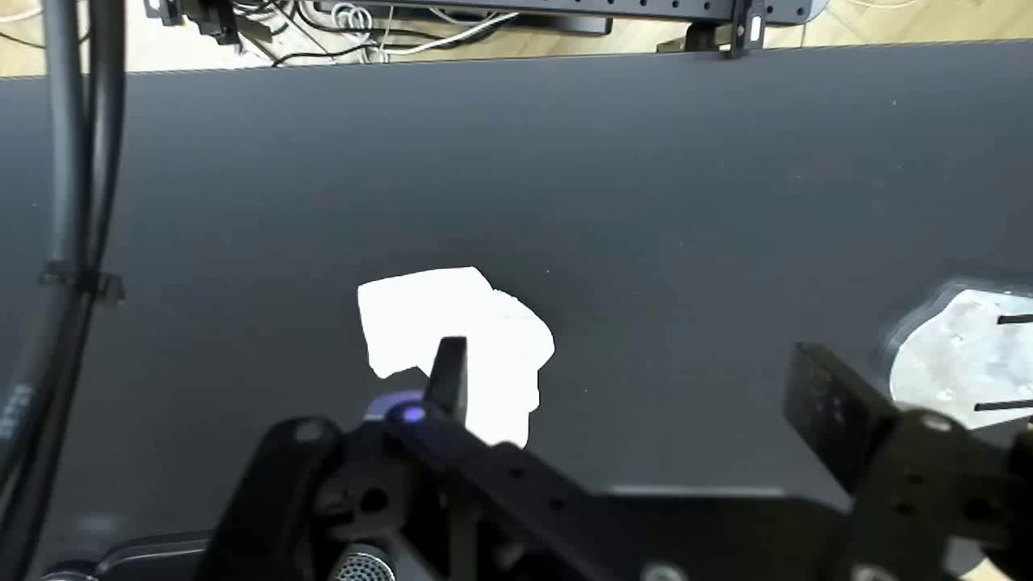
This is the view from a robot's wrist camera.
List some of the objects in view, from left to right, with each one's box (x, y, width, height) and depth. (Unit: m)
1. white cloth: [358, 267, 196, 179]; 0.614 m
2. white cloth: [890, 289, 143, 140]; 0.700 m

